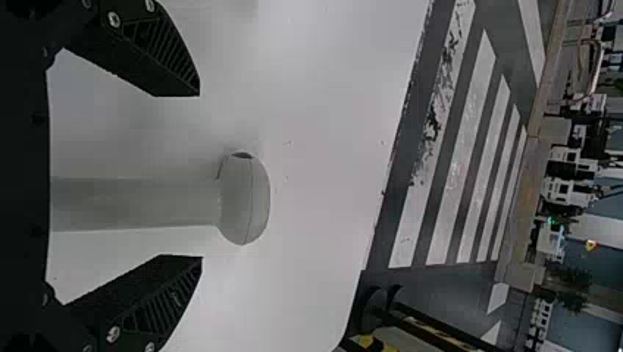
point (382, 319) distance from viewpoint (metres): 2.108
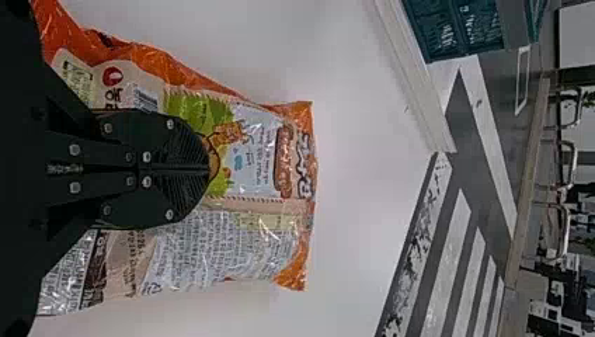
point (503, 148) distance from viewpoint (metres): 4.506
